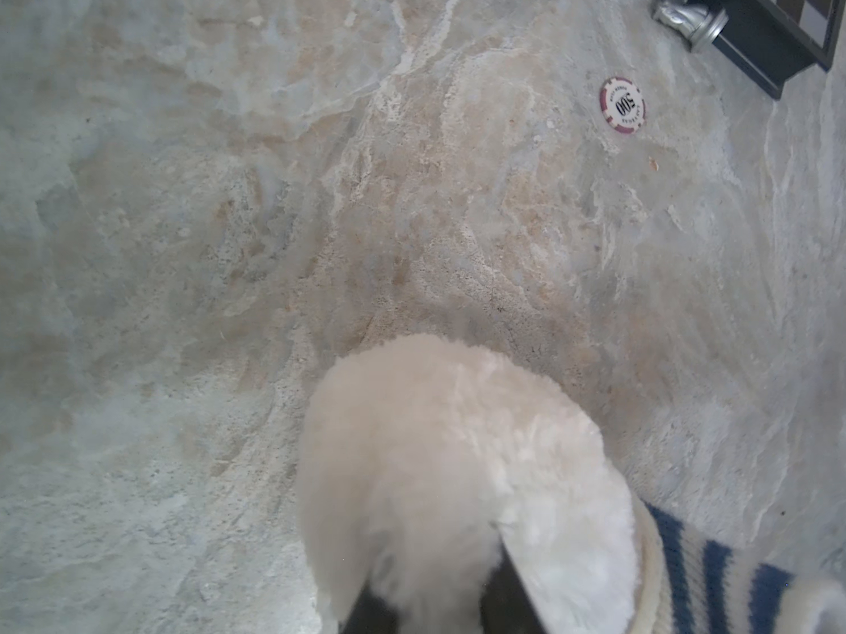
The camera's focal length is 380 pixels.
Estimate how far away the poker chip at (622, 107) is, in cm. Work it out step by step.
True size: about 4.2 cm
Endpoints: (622, 77), (622, 132)
Size in the image = 132 - 77 = 55 px
Depth = focal length * true size / size in the image = 380 * 4.2 / 55 = 29.0 cm
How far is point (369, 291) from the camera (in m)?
0.22
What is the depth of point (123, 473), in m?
0.18
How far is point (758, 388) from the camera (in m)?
0.31
